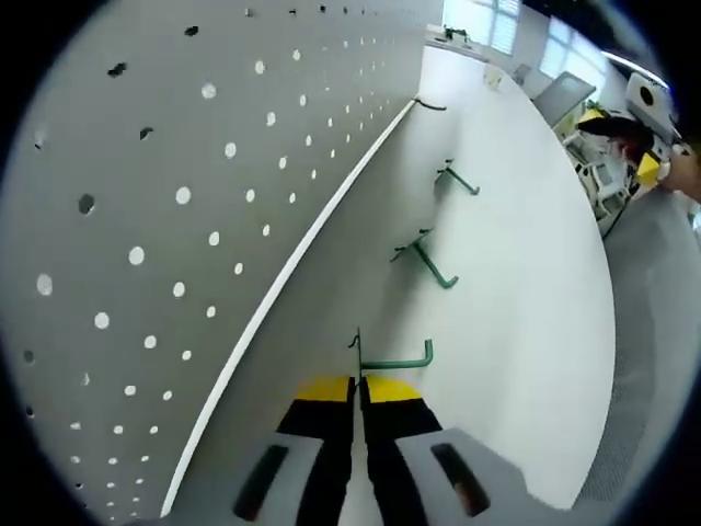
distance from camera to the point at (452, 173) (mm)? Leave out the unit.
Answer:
211
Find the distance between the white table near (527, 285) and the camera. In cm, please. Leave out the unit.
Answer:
15.6
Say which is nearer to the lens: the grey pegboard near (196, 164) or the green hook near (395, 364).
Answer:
grey pegboard
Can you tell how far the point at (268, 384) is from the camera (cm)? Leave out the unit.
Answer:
12.5
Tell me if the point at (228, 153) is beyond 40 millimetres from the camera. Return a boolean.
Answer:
true
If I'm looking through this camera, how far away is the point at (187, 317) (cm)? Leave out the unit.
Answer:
8.1
